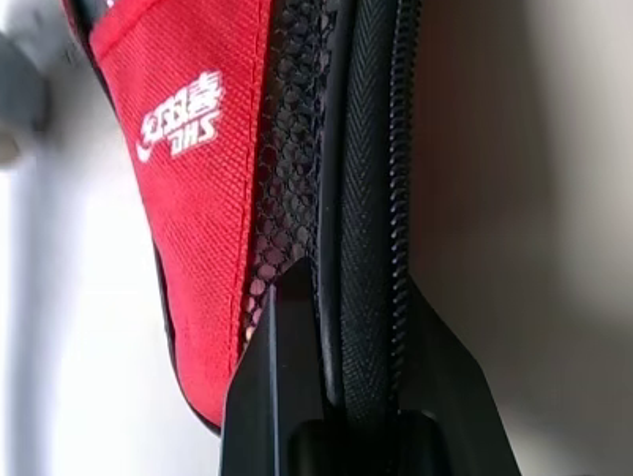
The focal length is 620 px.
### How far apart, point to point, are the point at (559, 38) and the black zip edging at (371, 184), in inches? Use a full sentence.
Taking depth into account, the point at (559, 38) and the black zip edging at (371, 184) are 2.2 inches apart.

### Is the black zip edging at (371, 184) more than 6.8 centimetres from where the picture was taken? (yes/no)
Yes.

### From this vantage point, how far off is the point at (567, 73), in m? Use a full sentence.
In this image, the depth of the point at (567, 73) is roughly 0.119 metres.

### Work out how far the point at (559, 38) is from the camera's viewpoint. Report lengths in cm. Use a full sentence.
The point at (559, 38) appears at a camera distance of 12.0 centimetres.

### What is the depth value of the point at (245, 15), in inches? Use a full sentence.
The range from the camera to the point at (245, 15) is 5.3 inches.

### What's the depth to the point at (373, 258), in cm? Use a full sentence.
Along the camera's viewing axis, the point at (373, 258) is 9.5 centimetres out.

